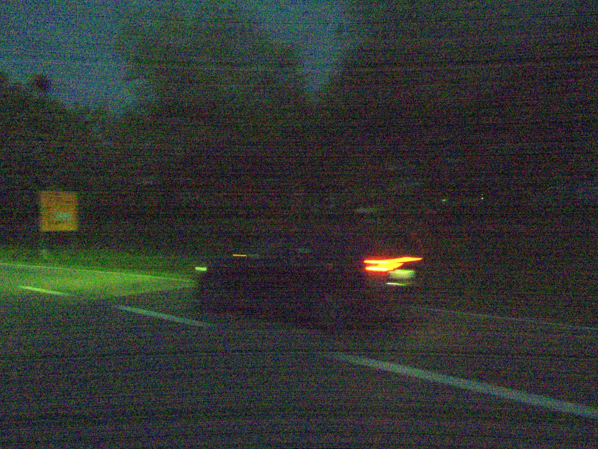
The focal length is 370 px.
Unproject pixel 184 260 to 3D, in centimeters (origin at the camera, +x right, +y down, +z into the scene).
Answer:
(-567, 173, 1851)

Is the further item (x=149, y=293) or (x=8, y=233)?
(x=8, y=233)

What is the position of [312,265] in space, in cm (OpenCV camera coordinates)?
(22, 66, 605)

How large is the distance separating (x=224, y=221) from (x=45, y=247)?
61.3 feet

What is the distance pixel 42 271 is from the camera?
1773 cm

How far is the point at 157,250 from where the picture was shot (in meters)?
21.6

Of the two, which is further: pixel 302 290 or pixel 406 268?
pixel 302 290

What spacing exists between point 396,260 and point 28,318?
6.98 metres

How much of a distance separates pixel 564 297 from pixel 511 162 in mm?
6578

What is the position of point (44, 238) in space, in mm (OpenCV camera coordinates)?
(-19945, 1075, 29960)

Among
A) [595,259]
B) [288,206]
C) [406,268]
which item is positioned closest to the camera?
[406,268]

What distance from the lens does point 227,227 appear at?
18824 mm

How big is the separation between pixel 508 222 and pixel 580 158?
2.95 meters

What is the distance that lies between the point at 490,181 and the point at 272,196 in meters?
8.94

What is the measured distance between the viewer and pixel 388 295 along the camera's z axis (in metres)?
5.23

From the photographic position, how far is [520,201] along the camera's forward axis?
12.8 meters

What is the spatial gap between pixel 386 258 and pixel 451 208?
7.46 meters

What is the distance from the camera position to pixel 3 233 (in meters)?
33.9

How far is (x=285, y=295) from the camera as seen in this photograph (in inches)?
251

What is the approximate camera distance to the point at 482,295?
29.7ft

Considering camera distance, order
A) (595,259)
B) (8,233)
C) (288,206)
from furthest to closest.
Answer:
(8,233) → (288,206) → (595,259)

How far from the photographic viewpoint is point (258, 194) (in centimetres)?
1702

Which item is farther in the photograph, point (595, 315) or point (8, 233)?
point (8, 233)
